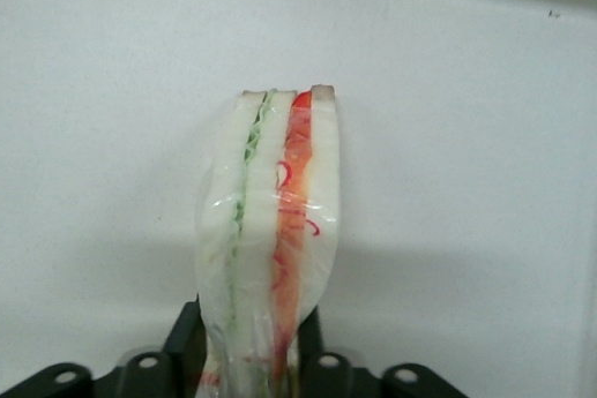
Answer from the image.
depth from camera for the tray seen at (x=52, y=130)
21.2 cm
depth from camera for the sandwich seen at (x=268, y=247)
13.5 cm
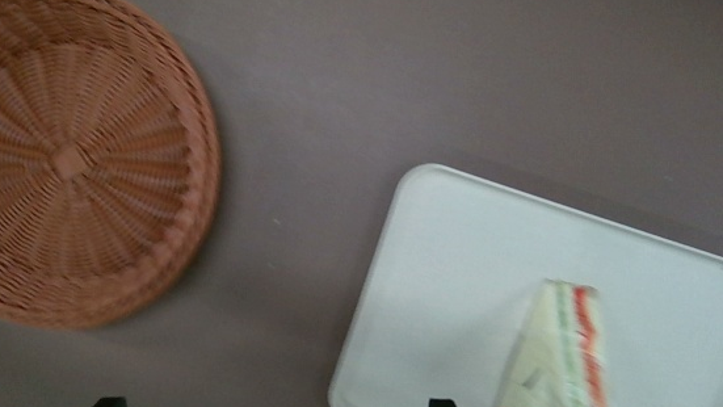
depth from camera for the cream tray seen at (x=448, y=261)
48.4 cm
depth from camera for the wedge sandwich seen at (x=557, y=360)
47.9 cm
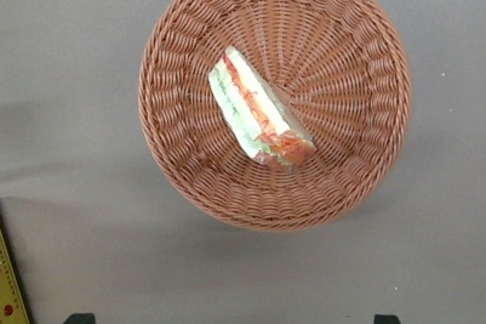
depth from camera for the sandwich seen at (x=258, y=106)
45.7 cm
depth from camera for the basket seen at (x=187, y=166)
54.7 cm
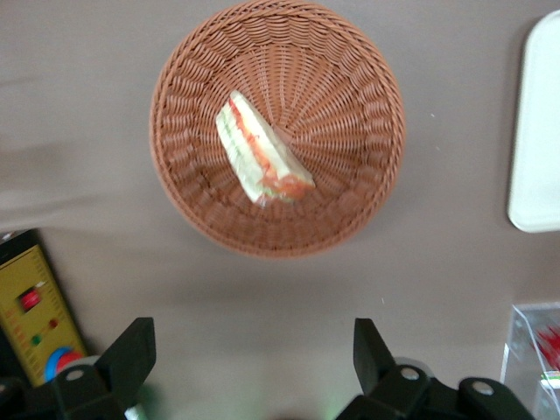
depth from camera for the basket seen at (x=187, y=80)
38.9 cm
